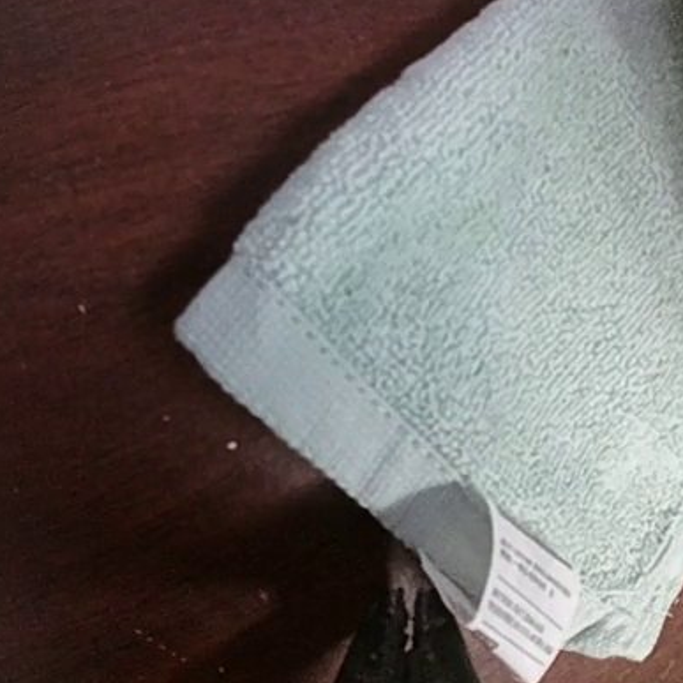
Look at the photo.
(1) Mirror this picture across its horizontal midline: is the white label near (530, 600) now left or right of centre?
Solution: right
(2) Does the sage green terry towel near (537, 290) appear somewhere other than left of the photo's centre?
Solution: yes
